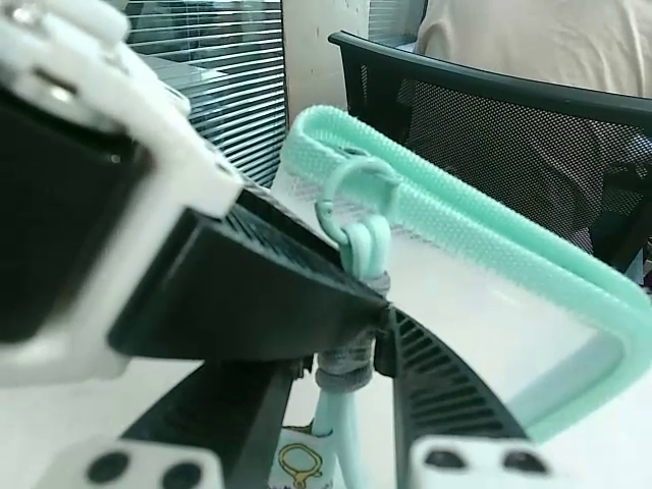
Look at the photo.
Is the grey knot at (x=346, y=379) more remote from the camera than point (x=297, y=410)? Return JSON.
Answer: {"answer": false}
